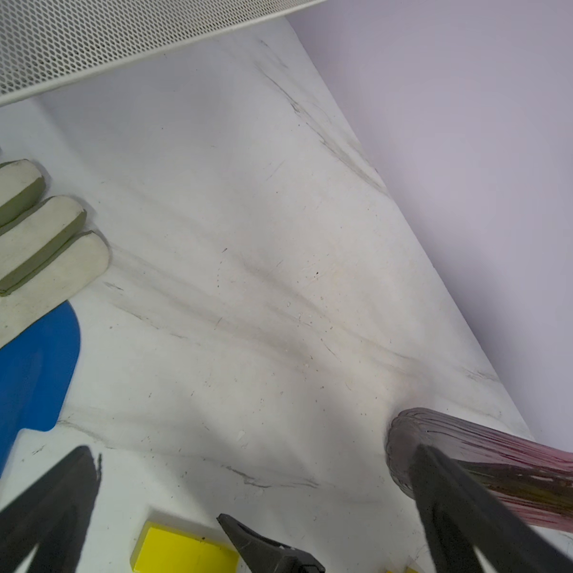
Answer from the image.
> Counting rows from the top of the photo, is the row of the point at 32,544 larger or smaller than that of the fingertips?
larger
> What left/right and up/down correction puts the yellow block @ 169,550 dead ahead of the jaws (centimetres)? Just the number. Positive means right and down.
-7.6, +22.2
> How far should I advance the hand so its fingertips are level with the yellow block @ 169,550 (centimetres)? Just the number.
8.4
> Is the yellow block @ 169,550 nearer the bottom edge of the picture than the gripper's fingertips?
yes
